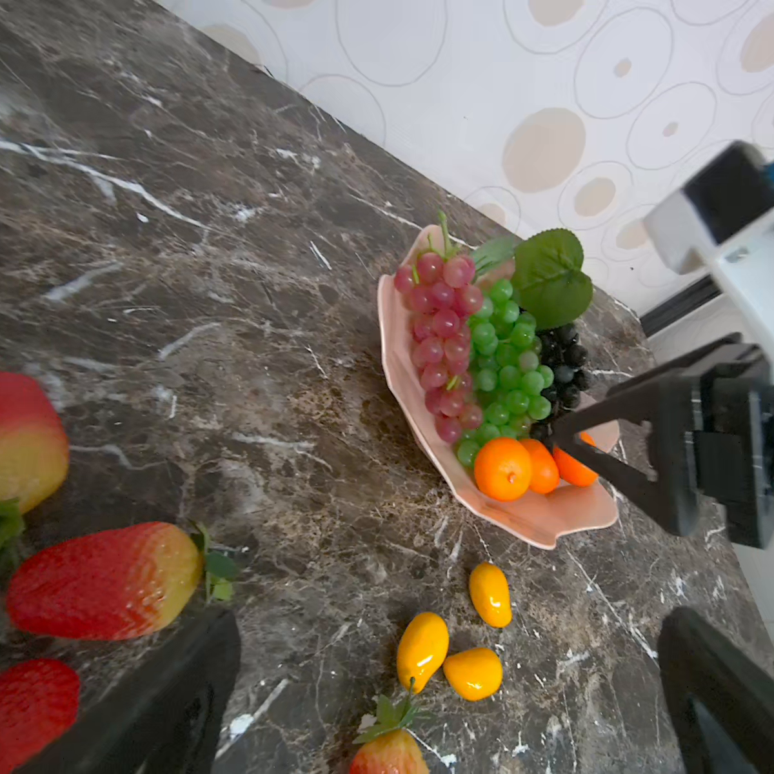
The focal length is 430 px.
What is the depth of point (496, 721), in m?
0.271
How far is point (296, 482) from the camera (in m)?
0.256
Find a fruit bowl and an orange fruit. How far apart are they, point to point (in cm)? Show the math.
Fruit bowl: at (540, 517), depth: about 31.7 cm
Orange fruit: at (501, 466), depth: about 30.3 cm
Offset in the image plane: about 4.8 cm
Depth offset = 31.7 - 30.3 = 1.4 cm
Straight-line distance = sqrt(offset in the image plane^2 + depth offset^2) = sqrt(4.8^2 + 1.4^2) = 5.0 cm
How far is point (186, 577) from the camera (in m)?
0.178
